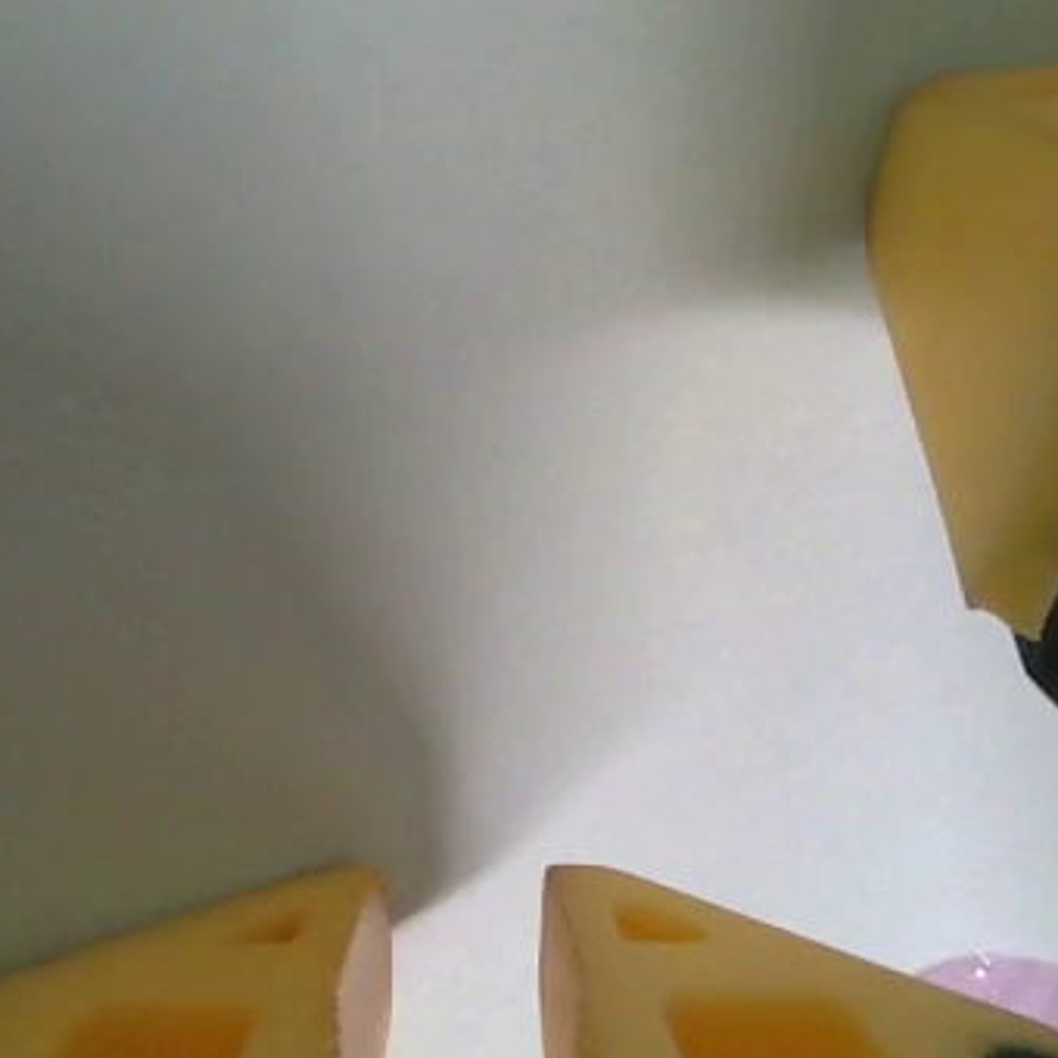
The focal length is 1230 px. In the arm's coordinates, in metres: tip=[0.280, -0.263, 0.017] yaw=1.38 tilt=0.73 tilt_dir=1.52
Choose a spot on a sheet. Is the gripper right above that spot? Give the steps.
Sheet: pixel (250, 188)
Going straight down, the gripper lands at: (428, 902)
Gap right in the picture ≈ -0.013 m
Gap up in the picture ≈ 0.056 m
Picture right, in the arm's axes = (cos(yaw), sin(yaw)) = (cos(1.38), sin(1.38)) = (0.190, 0.982)
Picture up, in the arm's axes = (-sin(yaw), cos(yaw)) = (-0.982, 0.190)
Move = gap right × picture right + gap up × picture up = -0.013 × (0.190, 0.982) + 0.056 × (-0.982, 0.190) = (-0.057, -0.002) m
New position = tip + move = (0.280, -0.263) + (-0.057, -0.002) = (0.223, -0.265) m
Length of the move = √((-0.057)² + (-0.002)²) = 0.057 m
Lined up (within 0.02 m)? 0.057 ≥ 0.02, so no
